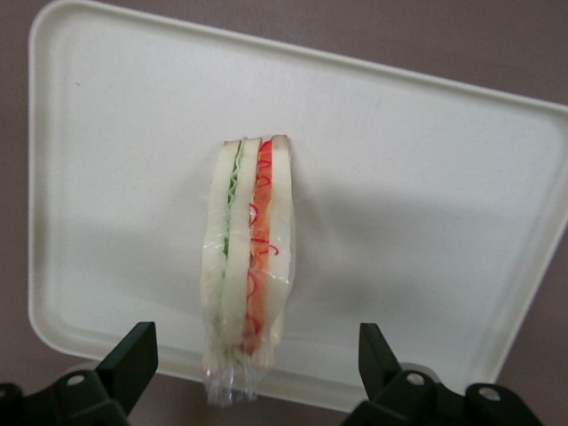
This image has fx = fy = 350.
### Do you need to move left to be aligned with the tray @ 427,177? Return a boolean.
false

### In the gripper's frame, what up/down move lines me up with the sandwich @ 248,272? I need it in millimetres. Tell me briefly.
It's 23 mm up in the gripper's frame.

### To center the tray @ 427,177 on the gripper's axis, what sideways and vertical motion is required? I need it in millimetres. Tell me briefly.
Shift 111 mm right and 66 mm up.

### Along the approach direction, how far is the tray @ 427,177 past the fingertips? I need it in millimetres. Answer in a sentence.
In the gripper's forward direction, the gap from the tips to the tray @ 427,177 measures 87 mm.

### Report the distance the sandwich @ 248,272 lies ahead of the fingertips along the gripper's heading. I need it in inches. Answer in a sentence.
The sandwich @ 248,272 lies ahead of the gripper tips, along the gripper axis, by 0.5 in.

